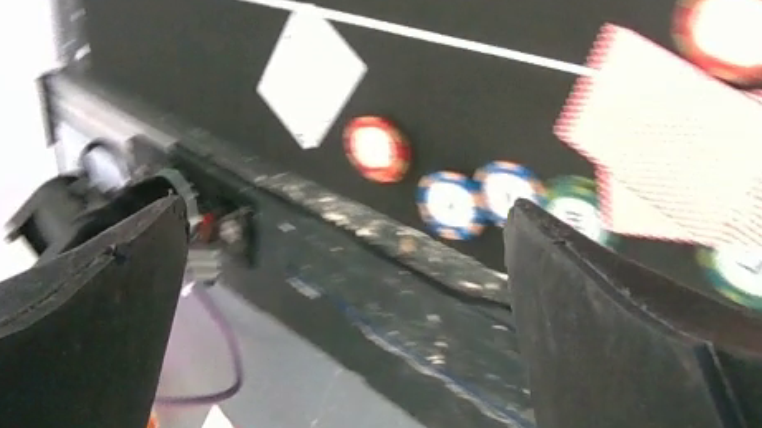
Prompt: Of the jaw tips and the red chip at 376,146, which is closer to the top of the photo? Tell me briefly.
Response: The red chip at 376,146 is nearer the top of the photo than the jaw tips.

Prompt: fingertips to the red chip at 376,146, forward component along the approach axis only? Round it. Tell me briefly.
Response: Around 17 cm to go.

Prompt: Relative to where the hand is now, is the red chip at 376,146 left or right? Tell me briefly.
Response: Right for the red chip at 376,146.

